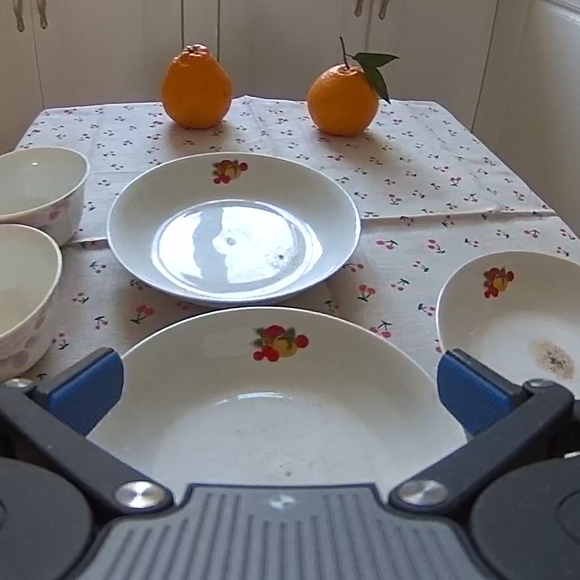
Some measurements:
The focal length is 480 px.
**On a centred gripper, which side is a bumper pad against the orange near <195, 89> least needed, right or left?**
right

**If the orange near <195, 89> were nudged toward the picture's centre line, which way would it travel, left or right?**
right

